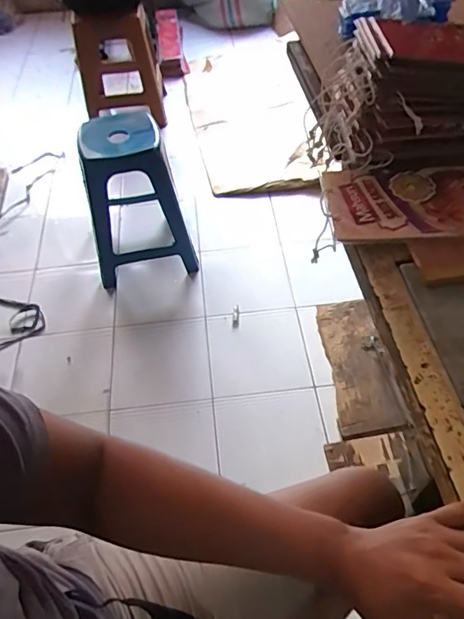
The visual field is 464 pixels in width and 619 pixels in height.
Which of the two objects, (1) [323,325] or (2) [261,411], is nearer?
(2) [261,411]

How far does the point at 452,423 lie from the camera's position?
41.5 centimetres

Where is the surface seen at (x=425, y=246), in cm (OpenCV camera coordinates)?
(20.9, -6.8, 52.7)

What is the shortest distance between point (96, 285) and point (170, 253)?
1.016ft

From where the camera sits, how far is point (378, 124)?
0.580 metres

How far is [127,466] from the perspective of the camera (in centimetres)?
45.5

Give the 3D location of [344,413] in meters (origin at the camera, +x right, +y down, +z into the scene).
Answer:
(0.314, 0.291, 1.372)

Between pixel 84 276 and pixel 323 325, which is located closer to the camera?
pixel 323 325

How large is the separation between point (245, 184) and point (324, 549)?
1819mm

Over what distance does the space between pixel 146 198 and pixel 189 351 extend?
25.68 inches

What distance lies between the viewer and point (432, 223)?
0.549 metres

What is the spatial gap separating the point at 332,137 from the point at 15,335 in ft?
4.400

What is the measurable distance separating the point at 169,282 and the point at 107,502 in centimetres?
137.2

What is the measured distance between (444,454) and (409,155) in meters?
0.379

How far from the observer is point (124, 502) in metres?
0.457

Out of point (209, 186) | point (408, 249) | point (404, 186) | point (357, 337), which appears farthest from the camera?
point (209, 186)

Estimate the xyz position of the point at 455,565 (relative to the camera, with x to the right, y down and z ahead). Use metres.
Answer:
(0.155, 0.178, 0.340)

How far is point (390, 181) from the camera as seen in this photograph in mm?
598

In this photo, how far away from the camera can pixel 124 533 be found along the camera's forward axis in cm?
46.2

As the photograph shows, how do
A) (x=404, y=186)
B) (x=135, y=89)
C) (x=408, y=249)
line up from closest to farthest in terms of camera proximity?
(x=408, y=249) → (x=404, y=186) → (x=135, y=89)

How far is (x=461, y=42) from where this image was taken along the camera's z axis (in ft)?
1.897

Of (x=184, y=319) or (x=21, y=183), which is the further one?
(x=21, y=183)

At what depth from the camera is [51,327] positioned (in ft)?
5.952
